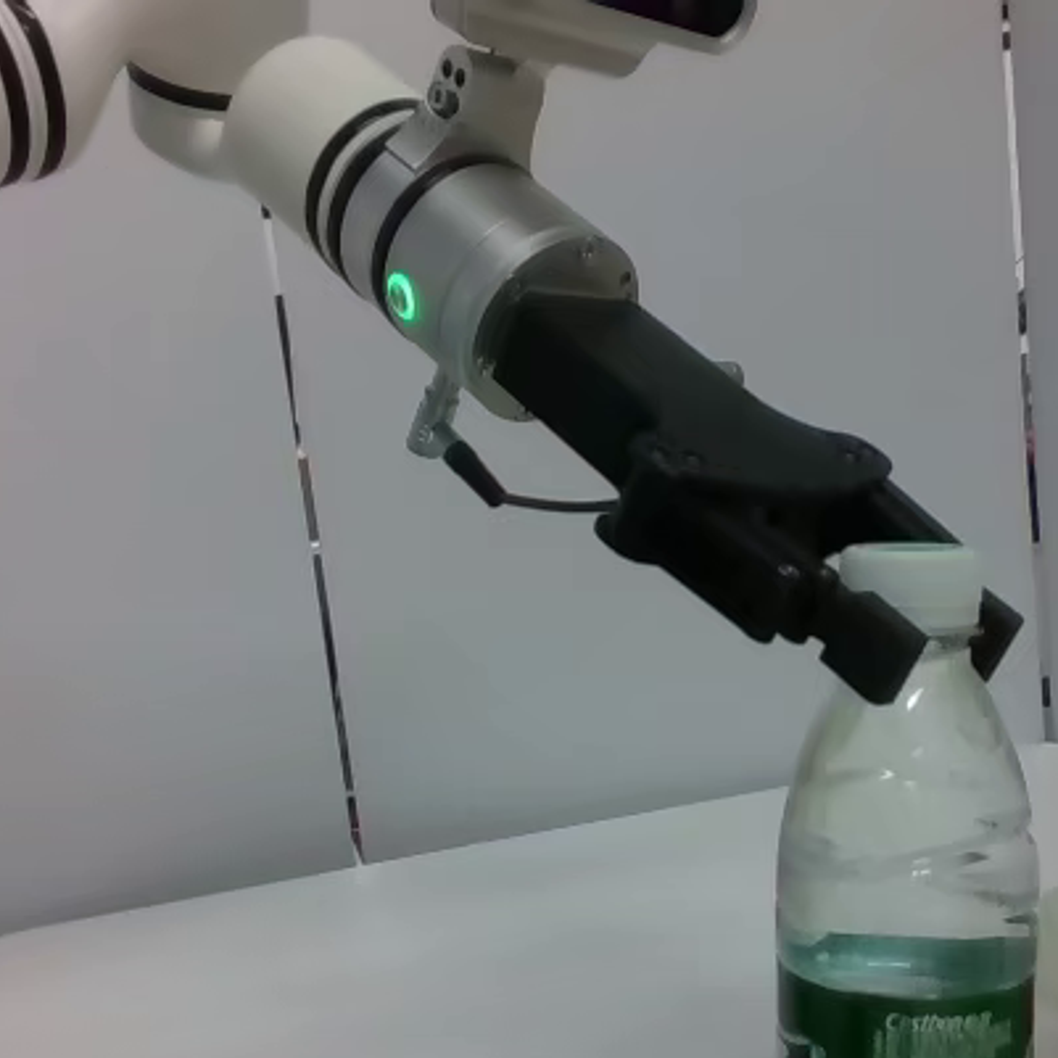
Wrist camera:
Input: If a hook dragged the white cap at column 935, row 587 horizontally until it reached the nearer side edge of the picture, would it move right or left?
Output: Right.
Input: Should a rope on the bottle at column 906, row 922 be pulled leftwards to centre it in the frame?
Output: Yes.
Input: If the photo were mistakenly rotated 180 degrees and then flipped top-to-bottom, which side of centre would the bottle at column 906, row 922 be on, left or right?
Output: Left.
